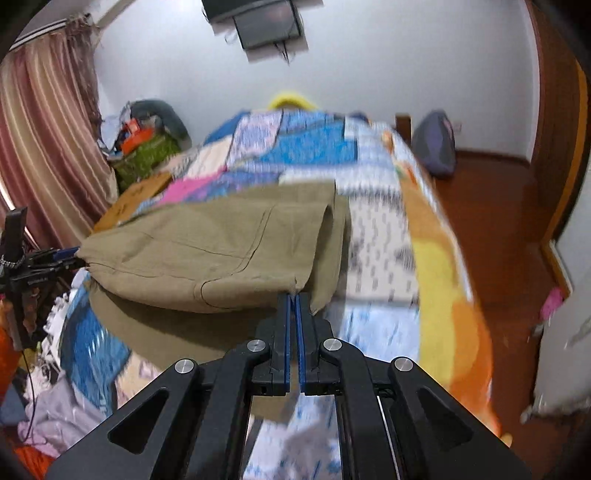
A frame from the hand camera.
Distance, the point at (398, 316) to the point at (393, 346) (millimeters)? About 32 mm
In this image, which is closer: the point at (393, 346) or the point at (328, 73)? The point at (393, 346)
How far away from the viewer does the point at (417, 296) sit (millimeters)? About 213 mm
